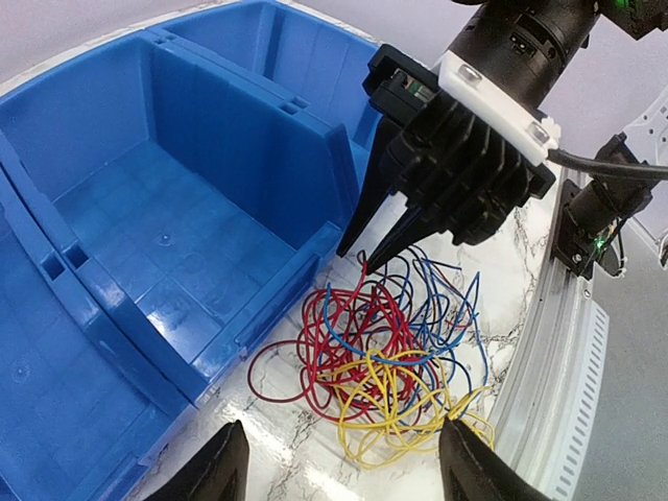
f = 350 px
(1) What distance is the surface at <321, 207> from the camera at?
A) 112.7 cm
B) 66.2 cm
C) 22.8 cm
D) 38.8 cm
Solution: C)
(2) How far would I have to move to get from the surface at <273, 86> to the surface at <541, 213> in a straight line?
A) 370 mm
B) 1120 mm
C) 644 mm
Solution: A)
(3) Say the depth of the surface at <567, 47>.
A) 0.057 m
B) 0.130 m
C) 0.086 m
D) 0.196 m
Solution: B)
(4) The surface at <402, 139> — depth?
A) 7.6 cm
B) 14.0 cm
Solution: B)
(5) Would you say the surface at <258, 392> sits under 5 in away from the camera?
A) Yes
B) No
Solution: B)
